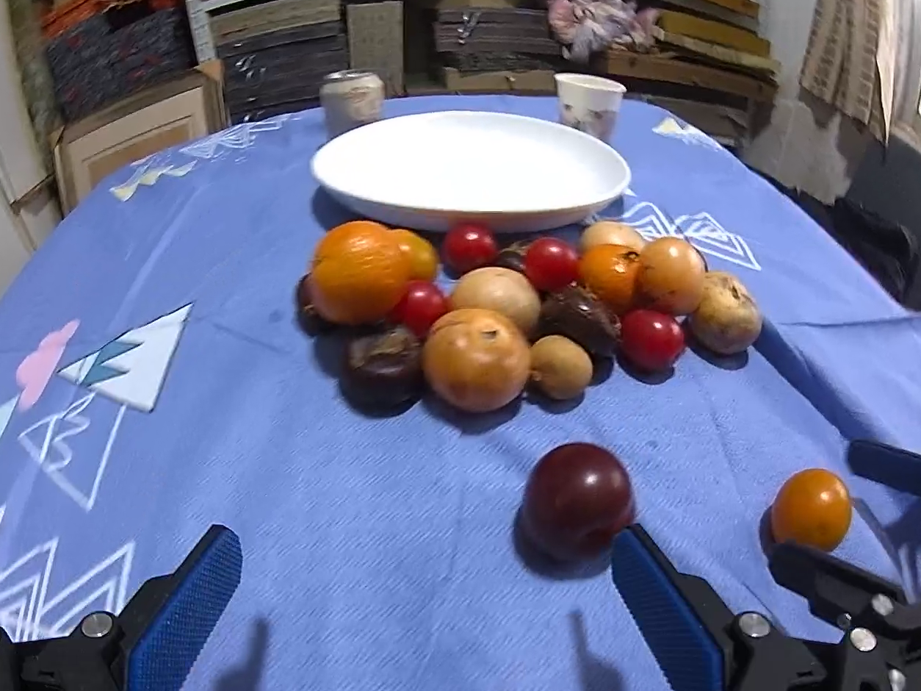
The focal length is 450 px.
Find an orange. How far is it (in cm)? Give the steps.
Position in the image: (360, 266)
Edges: (311, 265), (406, 282)
Size in pixels = sqrt((406 - 311)**2 + (282 - 265)**2) = 97 px
Real size ~ 4.4 cm
Depth = focal length * real size / size in pixels = 450 * 4.4 / 97 = 20.4 cm
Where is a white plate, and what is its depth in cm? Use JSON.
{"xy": [433, 170], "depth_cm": 35.5}
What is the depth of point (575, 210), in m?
0.253
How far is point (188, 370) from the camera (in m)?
0.223
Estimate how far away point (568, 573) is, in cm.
14.9
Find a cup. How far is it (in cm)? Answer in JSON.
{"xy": [588, 101], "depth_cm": 34.5}
